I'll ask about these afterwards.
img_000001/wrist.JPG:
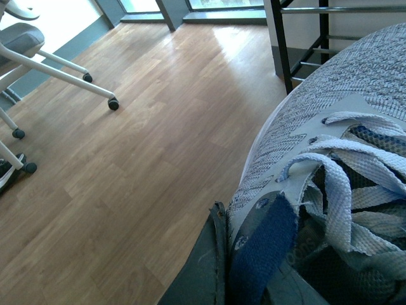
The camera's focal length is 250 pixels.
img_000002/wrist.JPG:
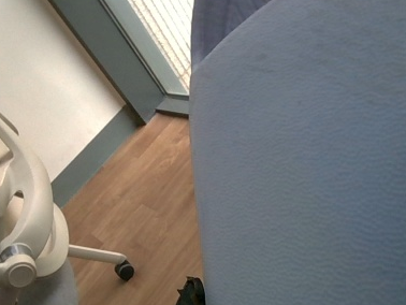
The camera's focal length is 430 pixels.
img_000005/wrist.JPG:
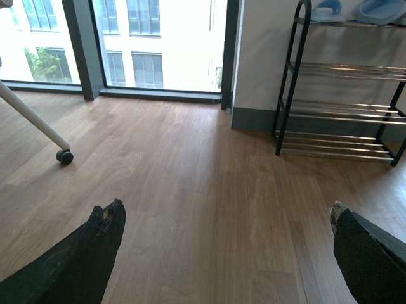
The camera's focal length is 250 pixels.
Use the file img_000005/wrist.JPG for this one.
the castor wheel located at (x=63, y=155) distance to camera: 99.3 cm
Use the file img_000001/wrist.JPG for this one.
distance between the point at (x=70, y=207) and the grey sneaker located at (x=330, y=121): 98.5 cm
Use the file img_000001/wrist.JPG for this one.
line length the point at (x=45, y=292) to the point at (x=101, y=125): 72.6 cm
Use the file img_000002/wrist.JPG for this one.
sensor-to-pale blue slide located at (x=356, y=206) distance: 6.2 cm
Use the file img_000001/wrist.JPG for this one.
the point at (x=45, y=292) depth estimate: 72.7 cm
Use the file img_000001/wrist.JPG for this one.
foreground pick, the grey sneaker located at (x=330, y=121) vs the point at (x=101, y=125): The grey sneaker located at (x=330, y=121)
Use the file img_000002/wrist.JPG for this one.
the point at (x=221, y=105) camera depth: 8.2 cm
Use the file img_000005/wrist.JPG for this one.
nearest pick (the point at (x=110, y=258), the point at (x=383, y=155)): The point at (x=110, y=258)
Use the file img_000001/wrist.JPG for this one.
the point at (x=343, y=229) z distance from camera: 8.2 cm
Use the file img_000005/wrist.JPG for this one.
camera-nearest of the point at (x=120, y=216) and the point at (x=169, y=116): The point at (x=120, y=216)
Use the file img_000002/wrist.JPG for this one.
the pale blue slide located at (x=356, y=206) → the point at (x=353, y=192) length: 0.2 cm
